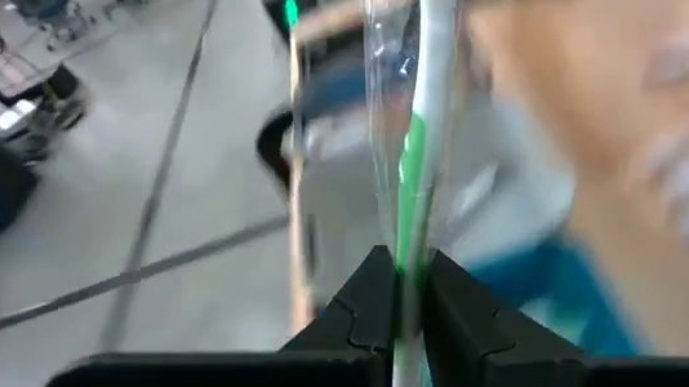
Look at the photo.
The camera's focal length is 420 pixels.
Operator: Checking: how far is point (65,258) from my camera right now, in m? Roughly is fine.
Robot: It's about 2.35 m away.
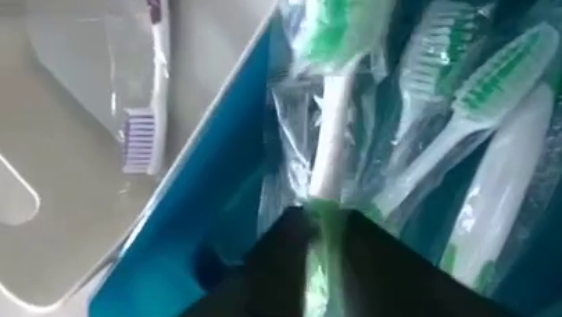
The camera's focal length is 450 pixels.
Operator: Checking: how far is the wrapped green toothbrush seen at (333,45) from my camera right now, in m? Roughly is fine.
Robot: It's about 0.08 m away.
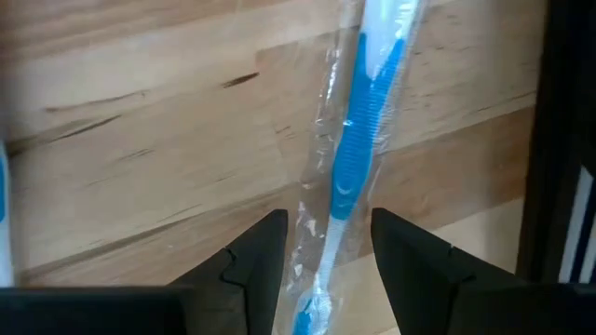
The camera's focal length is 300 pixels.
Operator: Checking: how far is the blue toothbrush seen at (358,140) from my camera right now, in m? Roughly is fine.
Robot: It's about 0.10 m away.
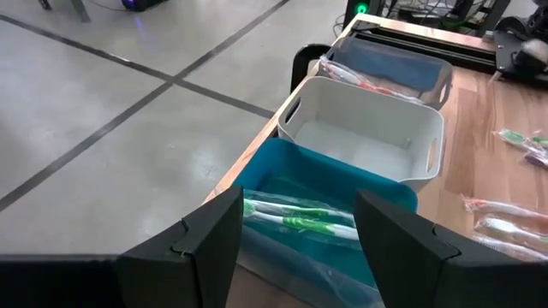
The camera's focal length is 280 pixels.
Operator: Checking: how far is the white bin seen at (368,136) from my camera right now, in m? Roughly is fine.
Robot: It's about 0.44 m away.
